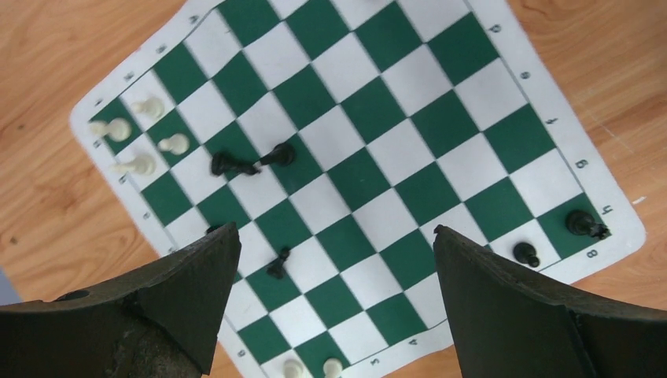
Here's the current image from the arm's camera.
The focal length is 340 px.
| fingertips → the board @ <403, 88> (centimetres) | 14.1 |
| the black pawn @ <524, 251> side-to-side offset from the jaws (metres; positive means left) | -0.135 |
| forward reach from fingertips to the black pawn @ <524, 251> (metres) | 0.041 |
